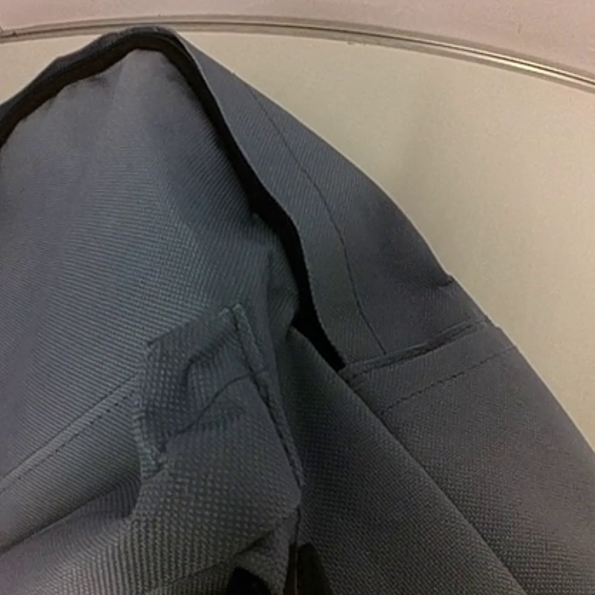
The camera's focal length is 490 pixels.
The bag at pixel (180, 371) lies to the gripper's left.
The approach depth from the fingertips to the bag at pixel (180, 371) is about 2.2 cm.
